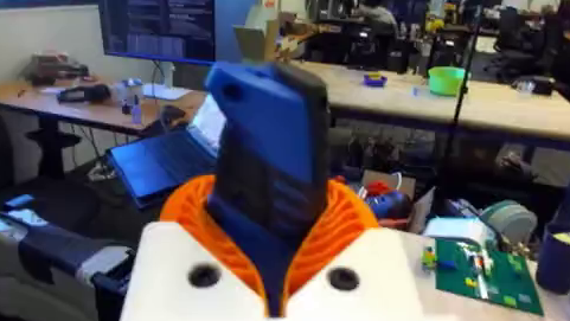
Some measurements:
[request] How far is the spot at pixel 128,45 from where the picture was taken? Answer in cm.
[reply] 200.2
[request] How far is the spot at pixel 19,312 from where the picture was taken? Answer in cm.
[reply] 48.1
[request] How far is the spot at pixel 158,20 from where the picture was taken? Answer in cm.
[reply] 190.0
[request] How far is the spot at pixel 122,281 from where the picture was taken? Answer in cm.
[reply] 39.7
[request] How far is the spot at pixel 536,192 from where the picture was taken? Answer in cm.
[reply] 209.9
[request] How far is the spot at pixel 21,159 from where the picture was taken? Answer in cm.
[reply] 218.1
